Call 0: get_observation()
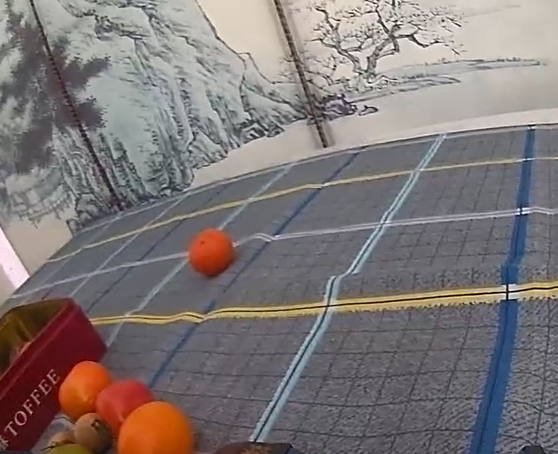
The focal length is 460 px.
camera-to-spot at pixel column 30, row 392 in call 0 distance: 286 mm
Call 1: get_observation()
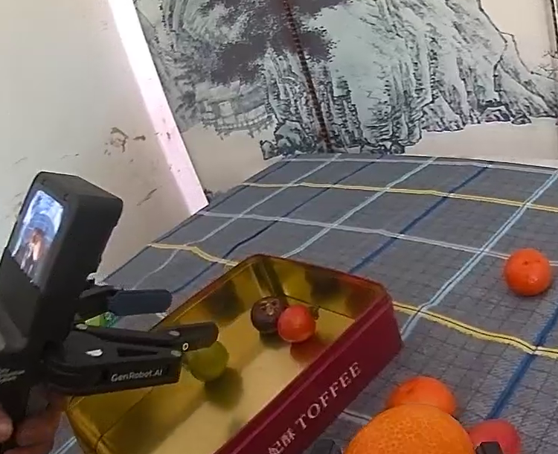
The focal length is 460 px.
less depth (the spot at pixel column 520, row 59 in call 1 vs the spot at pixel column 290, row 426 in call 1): The spot at pixel column 290, row 426 in call 1
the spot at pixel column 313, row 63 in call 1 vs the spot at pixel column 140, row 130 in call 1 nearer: The spot at pixel column 313, row 63 in call 1
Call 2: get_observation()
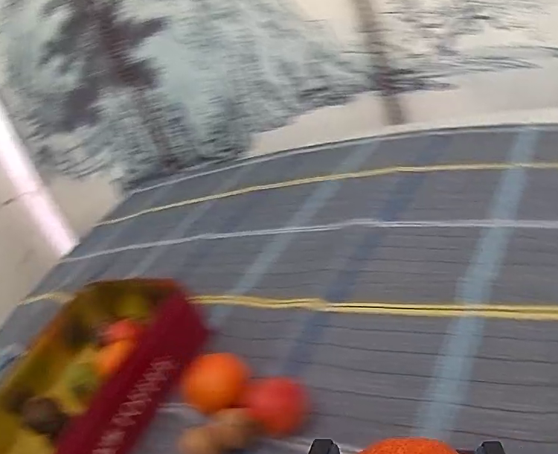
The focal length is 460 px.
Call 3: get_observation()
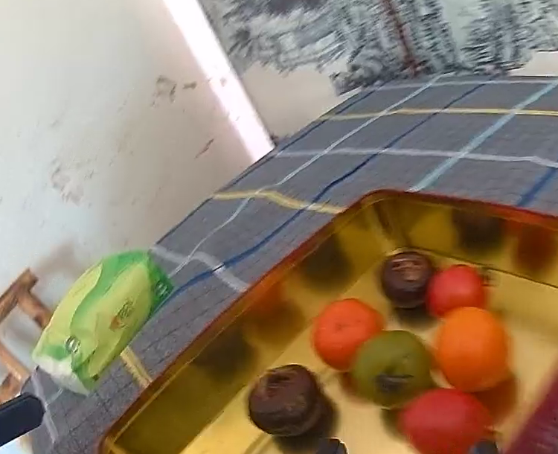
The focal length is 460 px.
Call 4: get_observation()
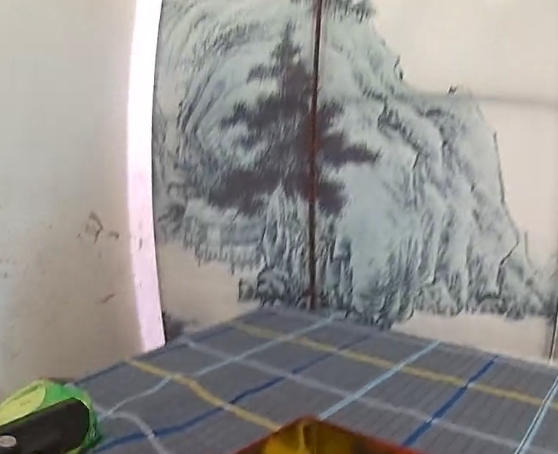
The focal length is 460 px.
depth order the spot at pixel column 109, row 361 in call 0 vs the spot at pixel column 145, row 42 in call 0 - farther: The spot at pixel column 145, row 42 in call 0
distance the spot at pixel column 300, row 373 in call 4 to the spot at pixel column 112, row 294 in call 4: 801 mm
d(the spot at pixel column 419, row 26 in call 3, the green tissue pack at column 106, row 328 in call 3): 676 mm
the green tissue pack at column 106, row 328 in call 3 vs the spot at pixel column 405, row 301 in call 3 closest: The spot at pixel column 405, row 301 in call 3
